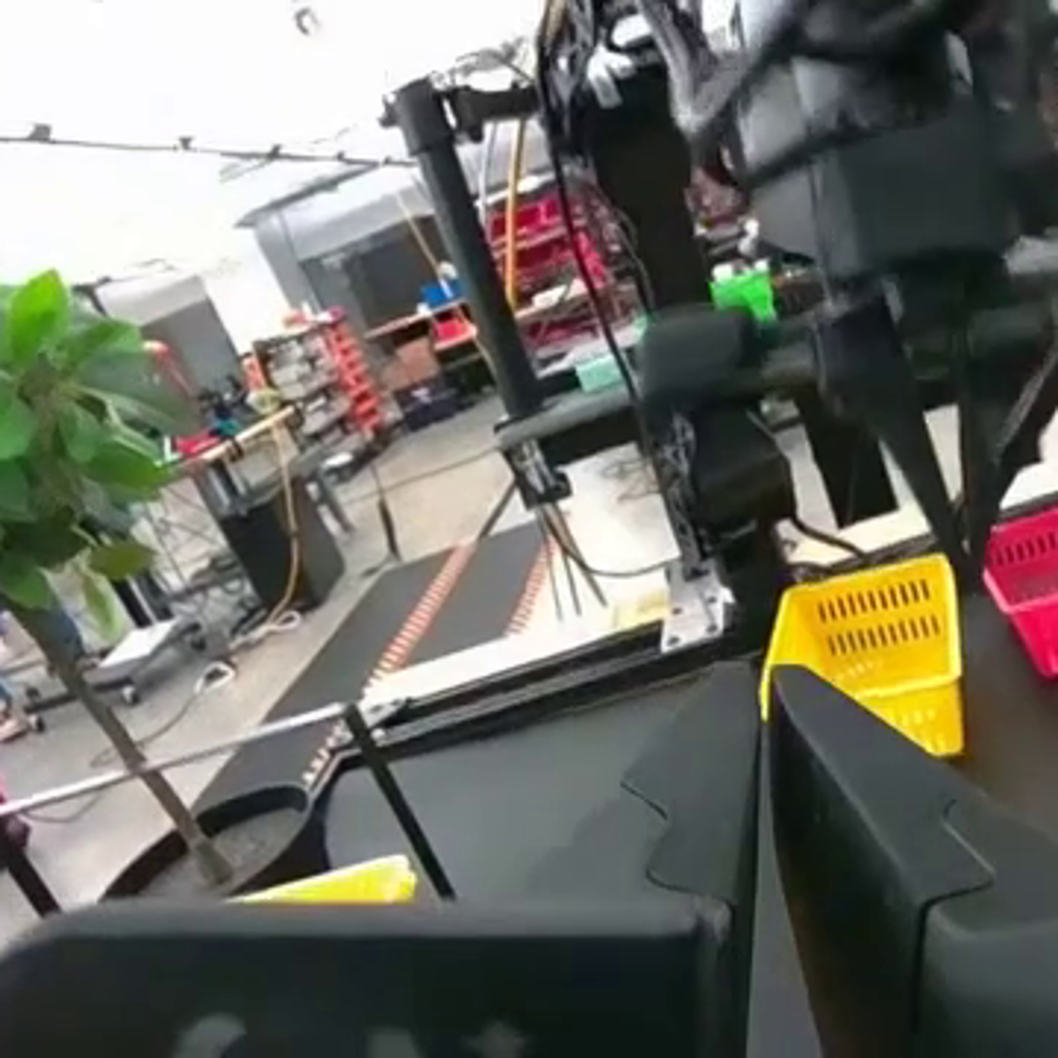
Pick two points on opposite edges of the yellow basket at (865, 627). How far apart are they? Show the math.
Physical size ≈ 12.1 cm
Edge pixels: (768, 655), (959, 655)
Size in pixels = 959 − 768 = 191 px
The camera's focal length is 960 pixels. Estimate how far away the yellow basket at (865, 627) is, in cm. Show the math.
Depth = focal length × physical size ÷ size in pixels = 960 × 12.1 ÷ 191 = 60.8 cm
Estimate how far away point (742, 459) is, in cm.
66.9
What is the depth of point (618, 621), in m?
0.800
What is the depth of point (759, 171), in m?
0.285
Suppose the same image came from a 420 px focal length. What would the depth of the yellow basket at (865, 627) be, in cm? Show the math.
Depth = focal length × physical size ÷ size in pixels = 420 × 12.1 ÷ 191 = 26.6 cm
